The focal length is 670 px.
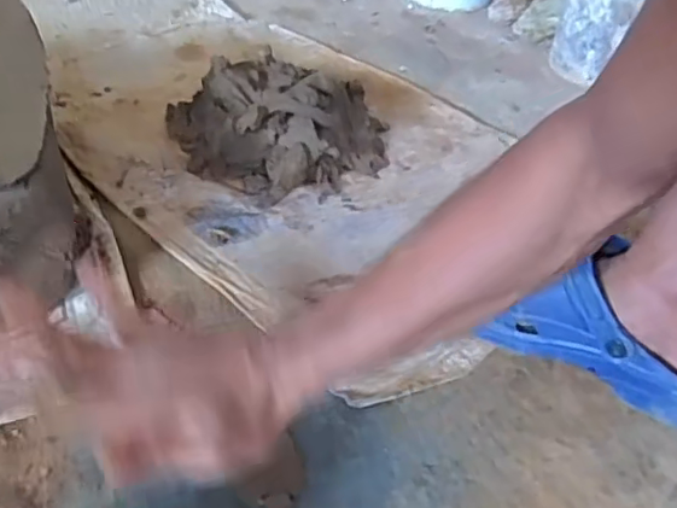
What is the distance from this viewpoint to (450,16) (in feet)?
3.702

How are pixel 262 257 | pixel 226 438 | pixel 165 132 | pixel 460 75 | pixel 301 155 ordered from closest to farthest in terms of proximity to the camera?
1. pixel 226 438
2. pixel 262 257
3. pixel 301 155
4. pixel 165 132
5. pixel 460 75

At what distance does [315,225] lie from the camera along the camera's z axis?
26.02 inches

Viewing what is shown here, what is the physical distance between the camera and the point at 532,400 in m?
0.543

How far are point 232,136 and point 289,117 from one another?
6.2 centimetres

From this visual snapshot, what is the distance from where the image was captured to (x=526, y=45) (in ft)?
3.436

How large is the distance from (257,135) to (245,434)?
37.0 centimetres

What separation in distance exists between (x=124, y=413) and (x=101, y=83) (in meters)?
0.590

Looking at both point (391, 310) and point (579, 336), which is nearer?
point (391, 310)

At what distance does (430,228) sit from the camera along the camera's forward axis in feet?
1.329

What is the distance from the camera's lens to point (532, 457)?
50.3 centimetres

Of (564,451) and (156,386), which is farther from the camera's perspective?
(564,451)

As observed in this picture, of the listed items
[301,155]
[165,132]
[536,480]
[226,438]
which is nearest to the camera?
[226,438]

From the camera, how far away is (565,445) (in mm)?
515

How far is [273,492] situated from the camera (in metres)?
0.442

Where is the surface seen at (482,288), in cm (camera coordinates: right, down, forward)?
(8.4, 1.9, 41.1)

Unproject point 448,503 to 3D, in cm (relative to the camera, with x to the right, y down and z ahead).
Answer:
(7.1, 16.3, 46.9)

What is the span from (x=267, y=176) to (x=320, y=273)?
135 millimetres

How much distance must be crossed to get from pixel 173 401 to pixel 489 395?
0.261 m

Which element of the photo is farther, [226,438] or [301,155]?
[301,155]

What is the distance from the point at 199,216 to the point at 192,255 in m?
0.056

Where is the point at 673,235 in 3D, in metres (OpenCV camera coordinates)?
(0.237, -0.015, 0.496)

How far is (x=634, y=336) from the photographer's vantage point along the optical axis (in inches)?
20.24
